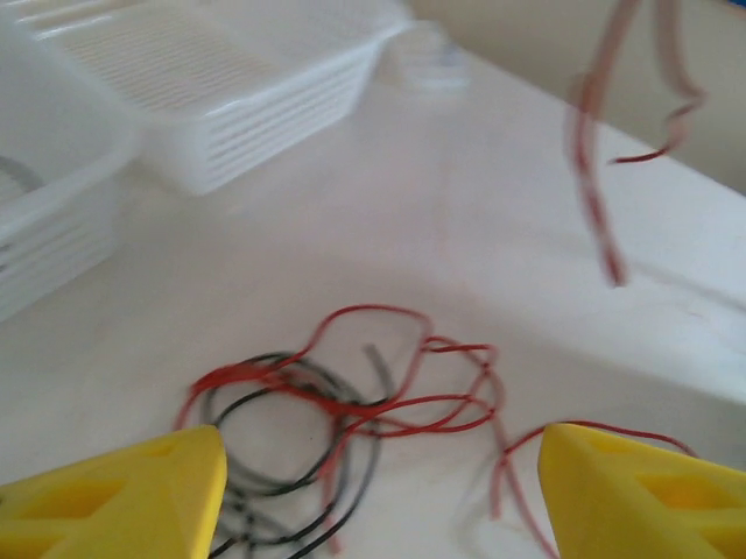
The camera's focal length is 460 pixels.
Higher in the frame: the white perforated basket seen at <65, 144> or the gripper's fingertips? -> The white perforated basket seen at <65, 144>.
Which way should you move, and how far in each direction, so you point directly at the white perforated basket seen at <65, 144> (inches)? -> 8.9 inches left, 0.7 inches up.
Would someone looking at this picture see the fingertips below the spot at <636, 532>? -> No.
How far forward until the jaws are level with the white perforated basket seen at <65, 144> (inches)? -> 10.6 inches.
